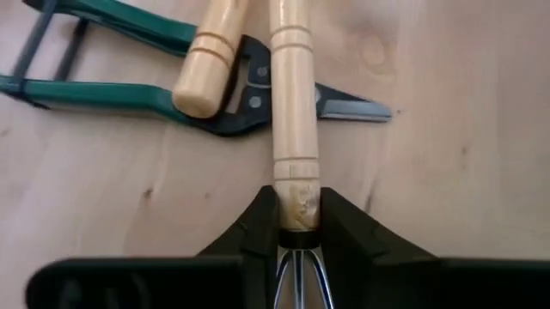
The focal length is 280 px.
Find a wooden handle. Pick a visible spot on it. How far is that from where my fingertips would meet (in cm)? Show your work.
Where the fingertips would meet: at (300, 201), depth ≈ 10.9 cm
Wooden handle: at (198, 93), depth ≈ 9.7 cm
Ahead = object depth − fingertip depth = 9.7 − 10.9 = -1.2 cm
Right of the fingertips ≈ -3.7 cm
Down from the fingertips ≈ -3.9 cm
Distance = √(ahead² + right² + down²) = √((-1.2)² + (-3.7)² + (-3.9)²) = 5.5 cm
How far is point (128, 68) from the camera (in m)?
0.125
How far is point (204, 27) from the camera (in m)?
0.102
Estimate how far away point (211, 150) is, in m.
0.116
